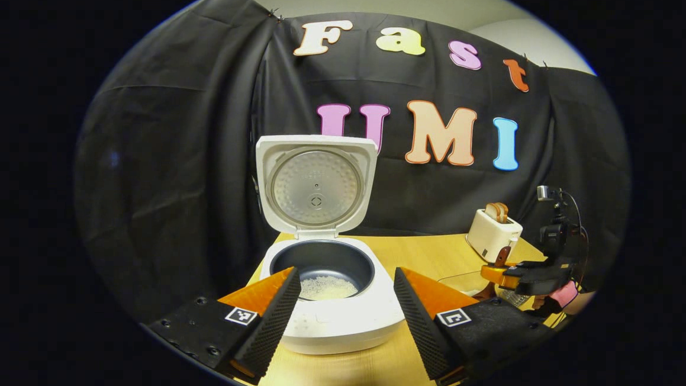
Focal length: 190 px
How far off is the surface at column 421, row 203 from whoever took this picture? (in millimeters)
756 millimeters
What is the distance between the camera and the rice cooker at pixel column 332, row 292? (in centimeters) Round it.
37 centimeters
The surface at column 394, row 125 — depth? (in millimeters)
692 millimeters
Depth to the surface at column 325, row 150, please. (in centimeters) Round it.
34 centimeters
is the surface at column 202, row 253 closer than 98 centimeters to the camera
Yep
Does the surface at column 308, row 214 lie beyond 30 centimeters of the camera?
Yep
